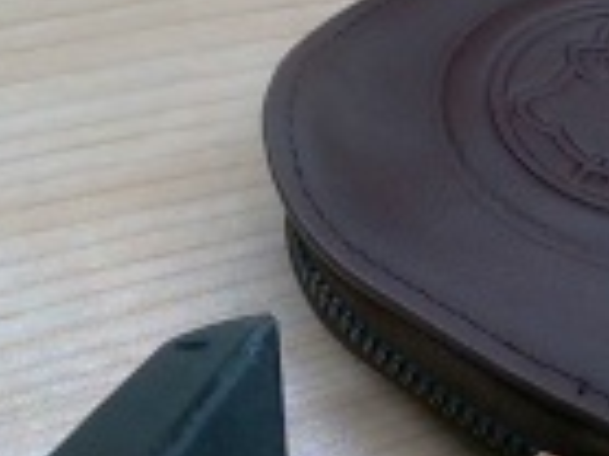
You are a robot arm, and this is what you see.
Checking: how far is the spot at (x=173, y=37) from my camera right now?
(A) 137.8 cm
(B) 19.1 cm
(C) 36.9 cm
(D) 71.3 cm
B
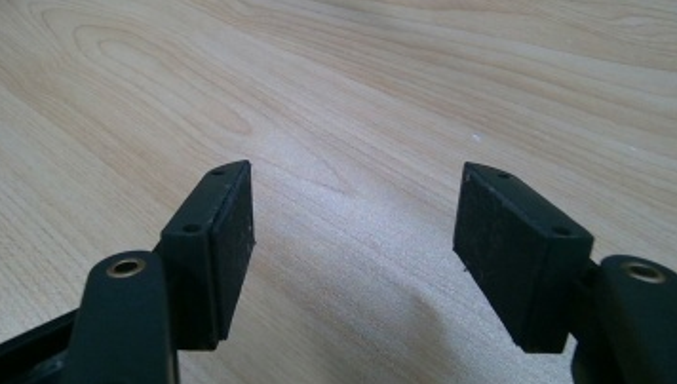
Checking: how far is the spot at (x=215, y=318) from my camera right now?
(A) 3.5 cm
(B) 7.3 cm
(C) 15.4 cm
B
